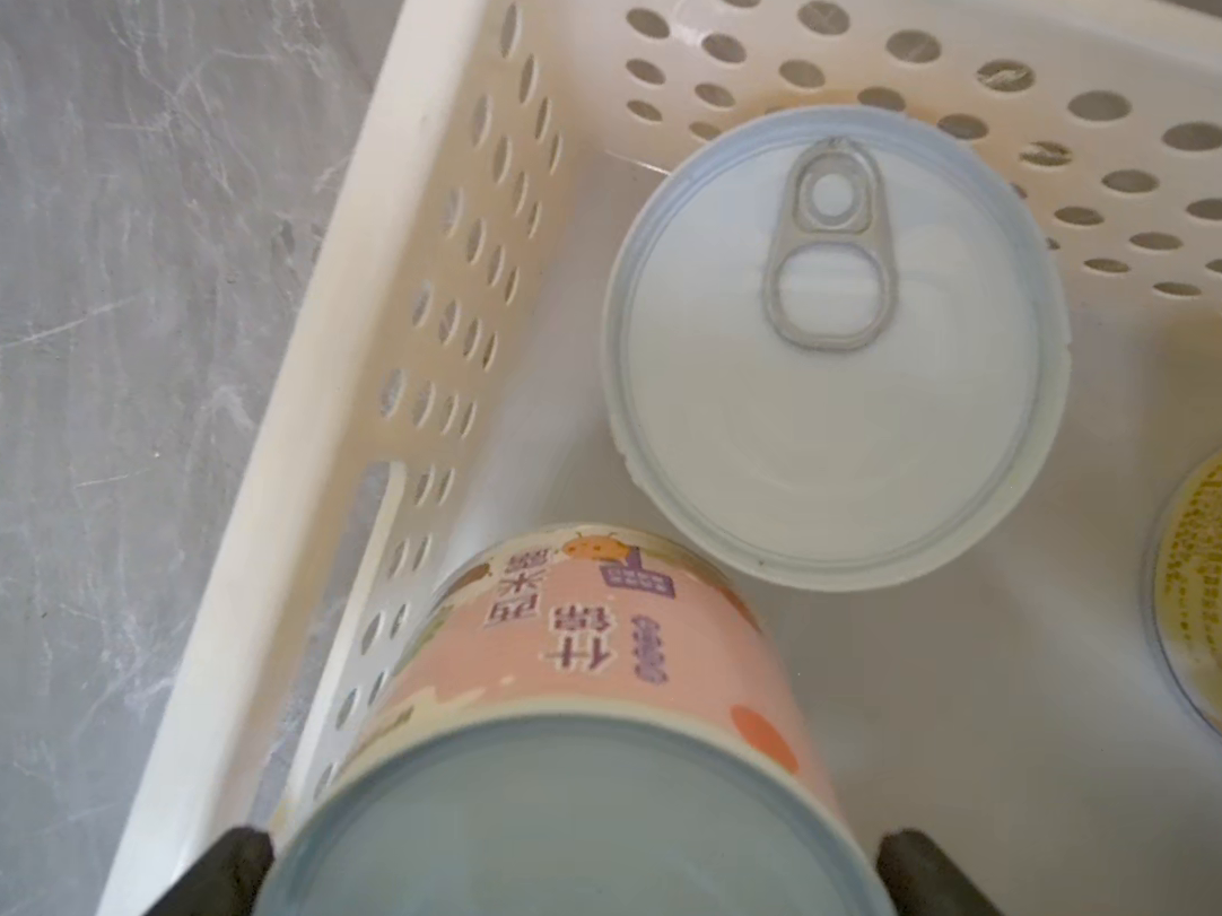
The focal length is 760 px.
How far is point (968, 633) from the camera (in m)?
0.181
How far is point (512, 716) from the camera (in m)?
0.088
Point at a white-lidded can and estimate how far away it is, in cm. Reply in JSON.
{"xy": [836, 303], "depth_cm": 13.2}
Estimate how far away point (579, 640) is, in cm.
10.4
